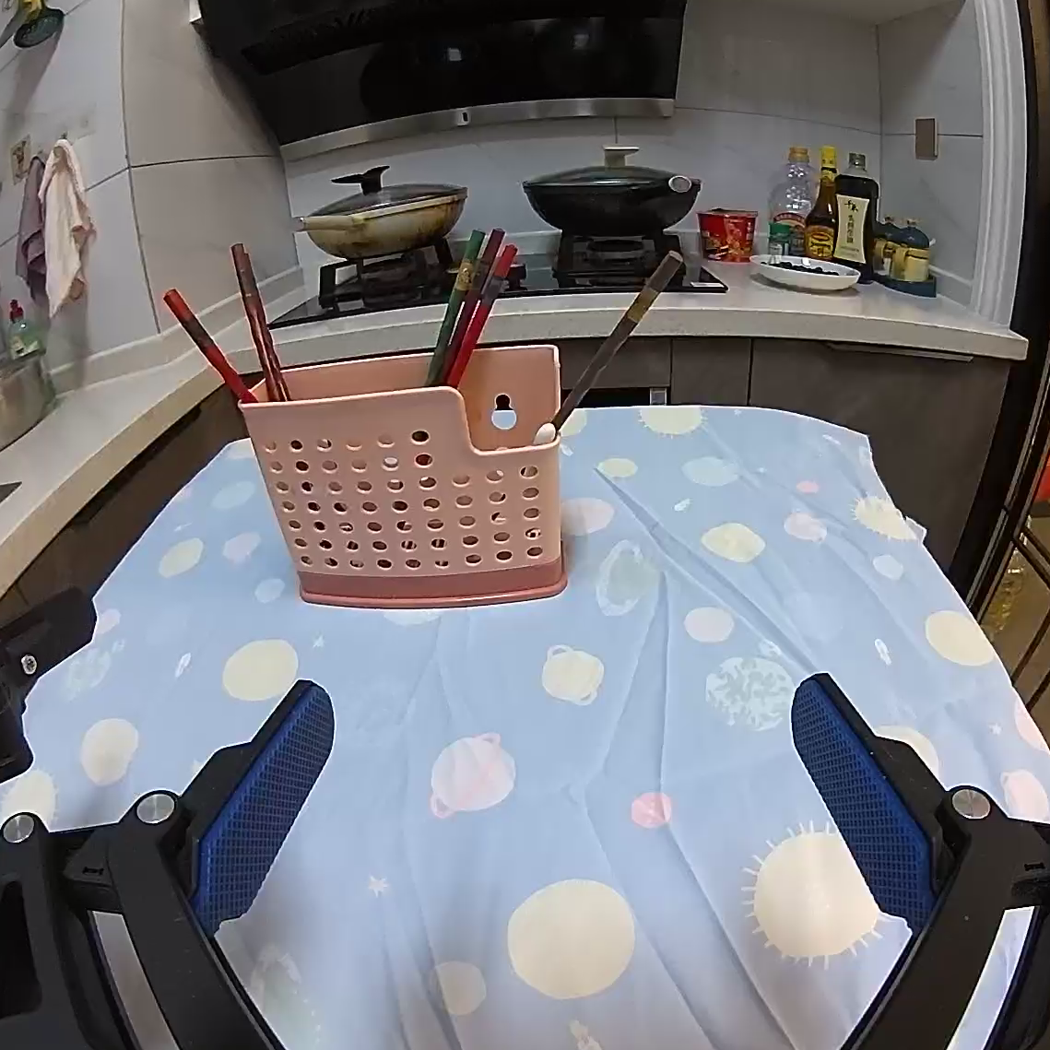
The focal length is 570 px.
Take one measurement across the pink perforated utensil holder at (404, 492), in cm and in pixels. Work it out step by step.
Physical size ≈ 15.9 cm
Edges: (397, 356), (417, 607)
Apparent size = √((417 - 397)² + (607 - 356)²) = 252 px
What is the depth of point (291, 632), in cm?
33.8
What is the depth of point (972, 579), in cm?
99.9
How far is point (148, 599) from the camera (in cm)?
36.3
